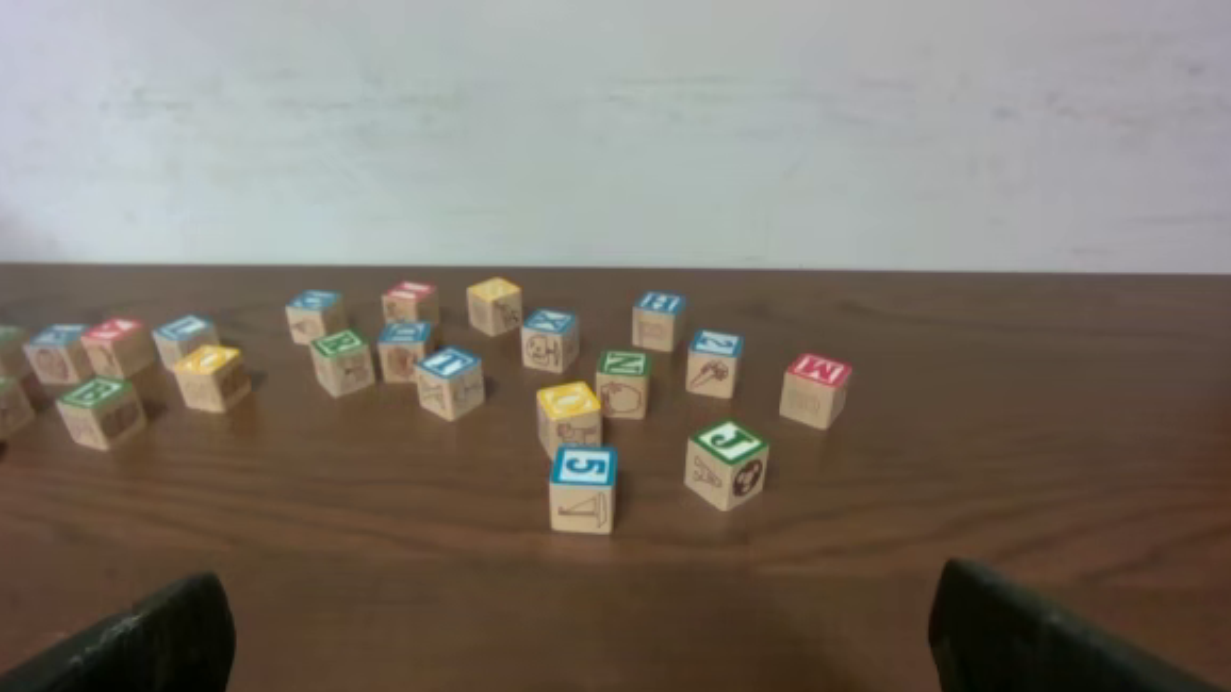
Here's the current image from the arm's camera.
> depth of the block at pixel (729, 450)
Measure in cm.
34.5 cm
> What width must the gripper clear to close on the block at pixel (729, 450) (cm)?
4.4 cm
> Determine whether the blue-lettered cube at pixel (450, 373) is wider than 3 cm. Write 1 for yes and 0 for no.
1
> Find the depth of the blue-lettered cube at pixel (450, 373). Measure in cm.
41.1 cm
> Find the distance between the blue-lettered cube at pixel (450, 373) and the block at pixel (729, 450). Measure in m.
0.169 m
